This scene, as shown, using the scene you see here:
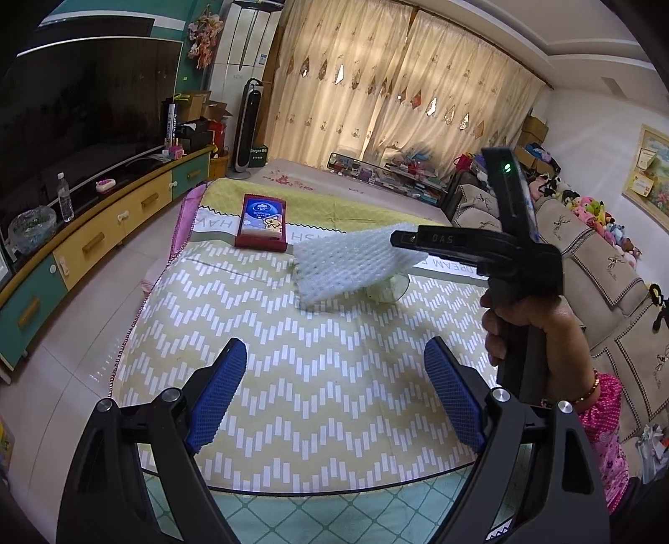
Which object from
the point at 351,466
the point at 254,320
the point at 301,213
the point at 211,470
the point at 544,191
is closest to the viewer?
the point at 211,470

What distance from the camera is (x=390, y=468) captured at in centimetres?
15.7

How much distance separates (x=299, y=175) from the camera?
2.130 m

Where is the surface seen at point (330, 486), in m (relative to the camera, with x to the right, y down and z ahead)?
(-0.001, 0.151, 0.139)

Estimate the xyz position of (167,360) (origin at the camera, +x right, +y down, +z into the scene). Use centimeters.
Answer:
(-13.6, 6.9, 17.3)

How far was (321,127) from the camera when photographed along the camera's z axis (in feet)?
8.078

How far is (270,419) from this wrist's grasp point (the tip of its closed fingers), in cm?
9.6

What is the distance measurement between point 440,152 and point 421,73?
3.088 ft

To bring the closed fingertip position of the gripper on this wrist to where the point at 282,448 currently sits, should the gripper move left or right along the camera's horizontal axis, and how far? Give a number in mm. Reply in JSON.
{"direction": "left", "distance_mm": 36}

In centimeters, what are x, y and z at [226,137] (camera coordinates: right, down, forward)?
(-99.6, -130.0, 201.9)

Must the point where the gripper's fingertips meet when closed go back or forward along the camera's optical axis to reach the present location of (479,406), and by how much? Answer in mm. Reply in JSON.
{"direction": "back", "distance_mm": 68}

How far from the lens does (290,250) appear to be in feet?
1.097

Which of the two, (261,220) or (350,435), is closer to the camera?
(350,435)

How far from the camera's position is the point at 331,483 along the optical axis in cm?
14.1

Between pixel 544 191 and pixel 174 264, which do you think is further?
pixel 544 191

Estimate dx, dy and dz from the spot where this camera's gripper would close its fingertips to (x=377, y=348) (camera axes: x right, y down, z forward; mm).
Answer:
(45, 39, 119)

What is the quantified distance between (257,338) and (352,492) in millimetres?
155

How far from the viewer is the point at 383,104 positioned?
7.548 ft

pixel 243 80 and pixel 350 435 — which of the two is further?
pixel 243 80

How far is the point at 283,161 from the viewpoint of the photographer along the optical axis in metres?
2.387

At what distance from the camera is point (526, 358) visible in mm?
150

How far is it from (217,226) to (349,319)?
0.218m

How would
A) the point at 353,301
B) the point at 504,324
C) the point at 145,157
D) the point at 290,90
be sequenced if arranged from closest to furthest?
the point at 504,324, the point at 353,301, the point at 145,157, the point at 290,90

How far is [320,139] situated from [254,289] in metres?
2.729

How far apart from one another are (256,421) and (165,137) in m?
2.005

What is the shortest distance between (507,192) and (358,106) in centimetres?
281.6

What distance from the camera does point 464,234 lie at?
161 mm
